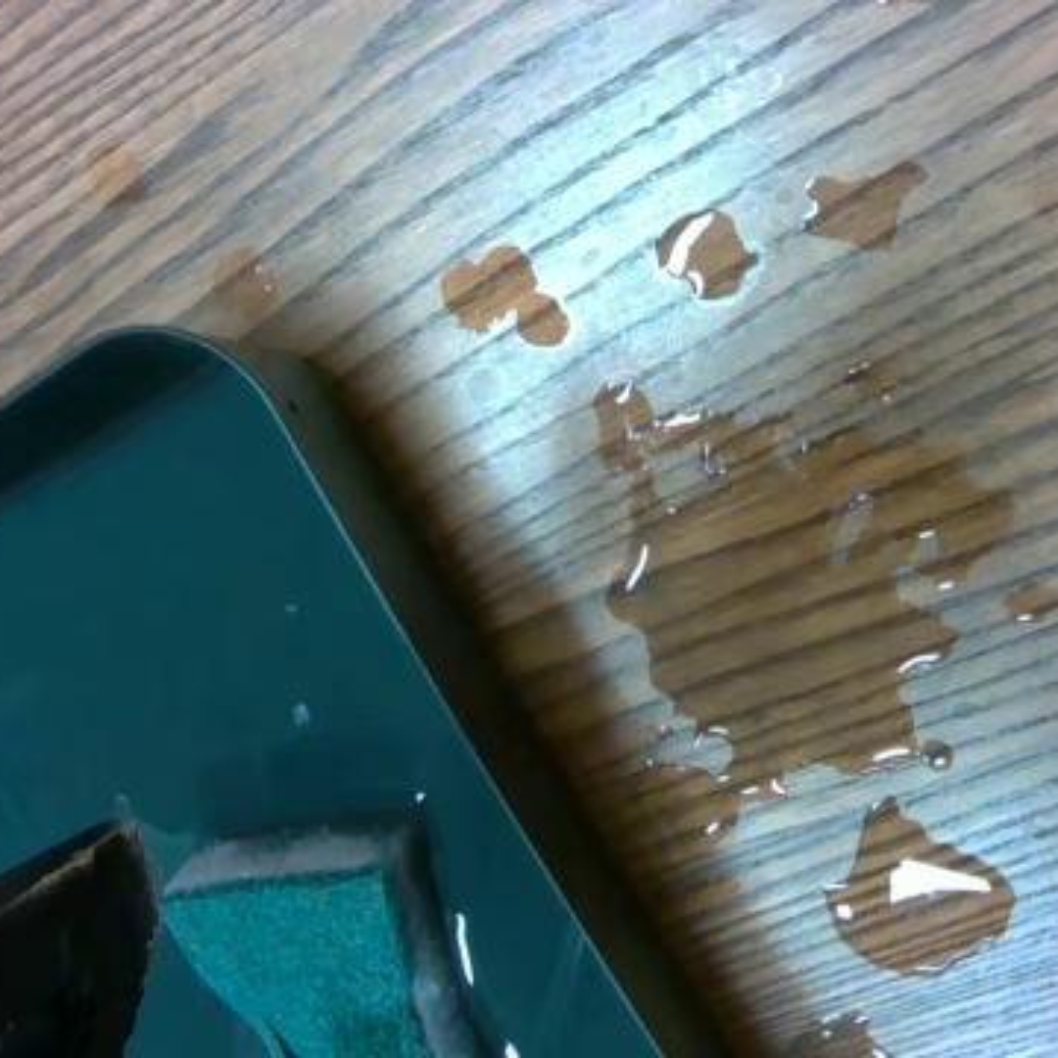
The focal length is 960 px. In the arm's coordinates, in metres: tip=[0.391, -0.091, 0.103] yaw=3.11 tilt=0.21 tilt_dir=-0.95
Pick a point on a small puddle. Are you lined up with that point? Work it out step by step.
Small puddle: pixel (806, 589)
Going straight down, the gripper lands at: (675, 558)
Error right in the image ≈ 0.028 m
Error up in the image ≈ -0.005 m
Image right, in the arm's axes = (cos(yaw), sin(yaw)) = (cos(3.11), sin(3.11)) = (-1.000, 0.032)
Image up, in the arm's axes = (-sin(yaw), cos(yaw)) = (-0.032, -1.000)
Move = error right × image right + error up × image up = 0.028 × (-1.000, 0.032) + (-0.005) × (-0.032, -1.000) = (-0.028, 0.006) m
Goal = tip + move = (0.391, -0.091) + (-0.028, 0.006) = (0.363, -0.085) m
Distance to move = √((-0.028)² + 0.006²) = 0.029 m
Lined up (within 0.02 m)? 0.029 ≥ 0.02, so no
